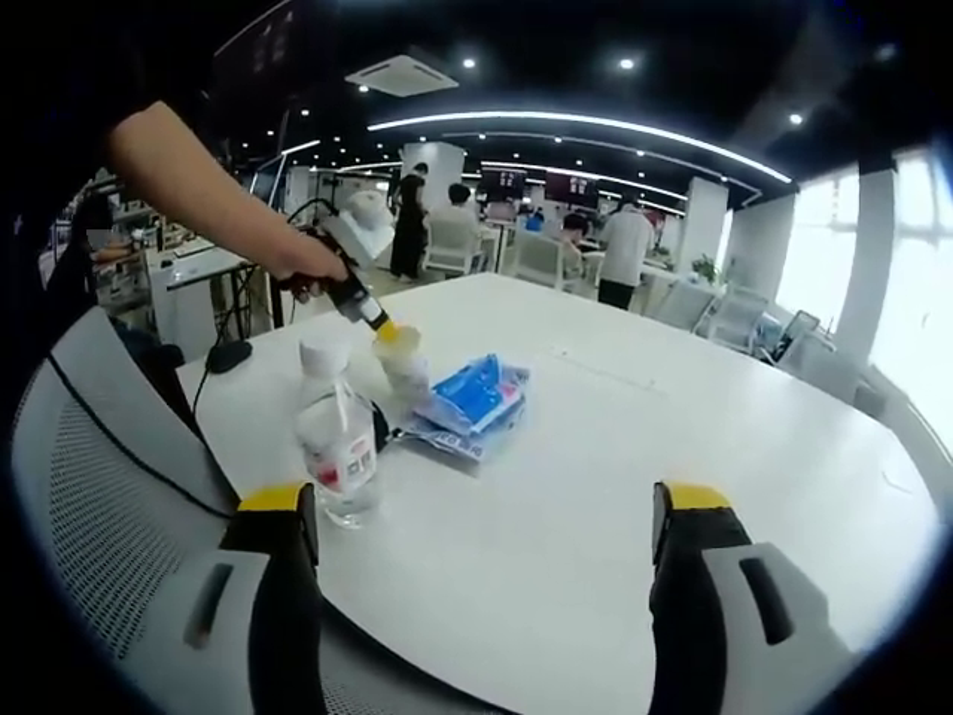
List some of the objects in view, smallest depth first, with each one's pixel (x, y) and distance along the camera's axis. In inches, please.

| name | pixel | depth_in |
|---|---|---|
| clear plastic bottle | [334, 425] | 7.5 |
| white paper cup | [405, 368] | 15.5 |
| black computer mouse | [222, 359] | 15.8 |
| white chair | [685, 304] | 55.6 |
| white chair | [733, 322] | 72.5 |
| white chair | [541, 259] | 100.3 |
| white chair | [593, 261] | 105.0 |
| green potted plant | [703, 265] | 110.5 |
| white chair | [453, 246] | 117.6 |

